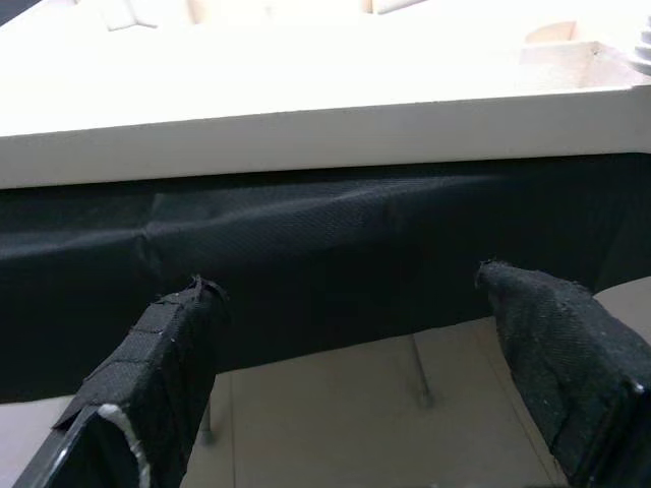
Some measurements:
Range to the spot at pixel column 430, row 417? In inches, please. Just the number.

32.8

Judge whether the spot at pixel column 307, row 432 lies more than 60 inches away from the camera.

No.

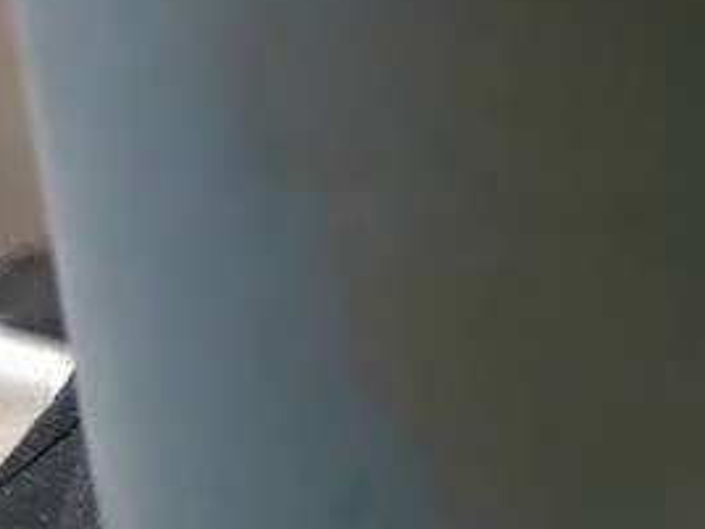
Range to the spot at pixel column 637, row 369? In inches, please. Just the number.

1.9

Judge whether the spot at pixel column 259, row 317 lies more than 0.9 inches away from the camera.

Yes.

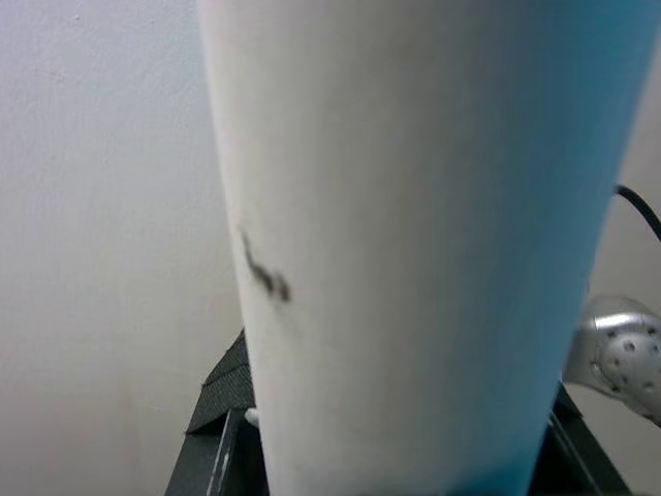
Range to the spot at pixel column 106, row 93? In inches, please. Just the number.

11.6

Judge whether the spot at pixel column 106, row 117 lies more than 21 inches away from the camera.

No.

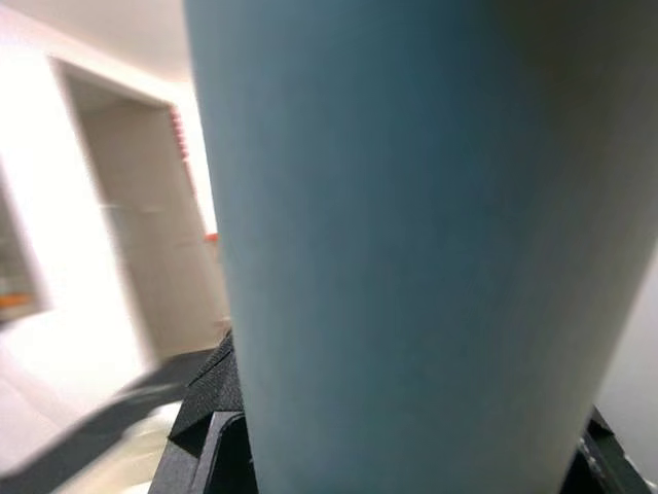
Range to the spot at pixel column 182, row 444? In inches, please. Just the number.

2.5

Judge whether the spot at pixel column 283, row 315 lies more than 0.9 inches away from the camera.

Yes.

